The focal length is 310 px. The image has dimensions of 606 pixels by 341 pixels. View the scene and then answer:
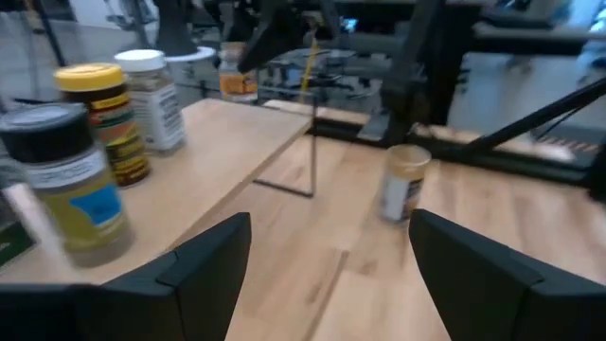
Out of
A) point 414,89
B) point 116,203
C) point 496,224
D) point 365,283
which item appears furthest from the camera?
point 414,89

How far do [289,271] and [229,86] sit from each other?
238mm

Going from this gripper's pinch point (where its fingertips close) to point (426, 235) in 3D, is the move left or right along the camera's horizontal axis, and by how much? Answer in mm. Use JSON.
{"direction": "right", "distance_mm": 28}

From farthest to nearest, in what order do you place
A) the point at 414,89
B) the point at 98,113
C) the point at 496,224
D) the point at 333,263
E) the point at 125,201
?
the point at 414,89 → the point at 496,224 → the point at 333,263 → the point at 125,201 → the point at 98,113

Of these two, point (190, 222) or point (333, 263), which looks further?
point (333, 263)

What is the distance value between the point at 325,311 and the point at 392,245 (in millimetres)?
144

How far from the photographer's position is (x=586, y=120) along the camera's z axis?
2655 mm

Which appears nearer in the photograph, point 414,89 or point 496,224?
point 496,224

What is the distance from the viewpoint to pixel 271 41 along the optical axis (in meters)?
0.34

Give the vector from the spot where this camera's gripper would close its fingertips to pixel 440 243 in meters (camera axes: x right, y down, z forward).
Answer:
(0.029, 0.001, -0.022)

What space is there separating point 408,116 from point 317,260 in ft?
1.24

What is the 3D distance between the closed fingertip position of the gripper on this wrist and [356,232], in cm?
36.0

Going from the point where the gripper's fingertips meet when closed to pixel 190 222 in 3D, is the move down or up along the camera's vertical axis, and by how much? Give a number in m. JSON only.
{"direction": "down", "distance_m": 0.021}

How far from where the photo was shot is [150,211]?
265 mm

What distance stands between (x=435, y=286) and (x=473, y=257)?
0.074ft

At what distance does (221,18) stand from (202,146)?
16.0 cm

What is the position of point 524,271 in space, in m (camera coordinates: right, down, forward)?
(0.047, 0.021, 0.065)

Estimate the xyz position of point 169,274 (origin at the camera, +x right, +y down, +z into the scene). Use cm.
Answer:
(-2.8, 2.1, 6.3)

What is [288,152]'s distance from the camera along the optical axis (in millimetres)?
665

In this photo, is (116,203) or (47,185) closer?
(47,185)

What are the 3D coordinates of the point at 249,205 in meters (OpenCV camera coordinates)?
(-0.093, 0.052, 0.511)

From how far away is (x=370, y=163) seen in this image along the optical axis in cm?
63.0

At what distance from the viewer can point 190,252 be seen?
2.89 inches

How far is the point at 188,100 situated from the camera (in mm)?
2935

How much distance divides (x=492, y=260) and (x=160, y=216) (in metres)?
0.25

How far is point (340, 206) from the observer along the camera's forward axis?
1.673ft

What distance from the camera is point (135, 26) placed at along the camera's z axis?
3088 mm
